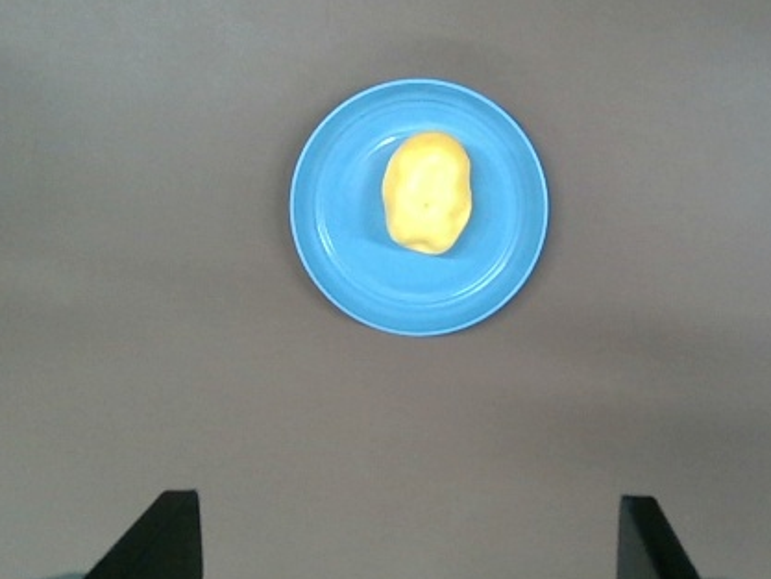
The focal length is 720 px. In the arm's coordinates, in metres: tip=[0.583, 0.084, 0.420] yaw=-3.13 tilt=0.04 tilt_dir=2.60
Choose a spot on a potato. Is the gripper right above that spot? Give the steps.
Potato: at (426, 193)
Going straight down, the gripper lands at: (428, 255)
Gap right in the picture: about 0.000 m
Gap up in the picture: about 0.052 m
Picture right, in the arm's axes = (cos(yaw), sin(yaw)) = (cos(-3.13), sin(-3.13)) = (-1.000, -0.012)
Picture up, in the arm's axes = (-sin(yaw), cos(yaw)) = (0.012, -1.000)
Move = gap right * picture right + gap up * picture up = 0.000 * (-1.000, -0.012) + 0.052 * (0.012, -1.000) = (0.001, -0.052) m
New position = tip + move = (0.583, 0.084) + (0.001, -0.052) = (0.584, 0.032) m
Length of the move = sqrt(0.001^2 + (-0.052)^2) = 0.052 m
Lined up (within 0.02 m)? 0.052 >= 0.02, so no
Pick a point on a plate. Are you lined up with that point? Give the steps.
Plate: at (331, 202)
Going straight down, the gripper lands at: (428, 255)
Gap right in the picture: about -0.074 m
Gap up in the picture: about 0.044 m
Picture right, in the arm's axes = (cos(yaw), sin(yaw)) = (cos(-3.13), sin(-3.13)) = (-1.000, -0.012)
Picture up, in the arm's axes = (-sin(yaw), cos(yaw)) = (0.012, -1.000)
Move = gap right * picture right + gap up * picture up = -0.074 * (-1.000, -0.012) + 0.044 * (0.012, -1.000) = (0.075, -0.043) m
New position = tip + move = (0.583, 0.084) + (0.075, -0.043) = (0.658, 0.041) m
Length of the move = sqrt(0.075^2 + (-0.043)^2) = 0.086 m
Lined up (within 0.02 m)? 0.086 >= 0.02, so no
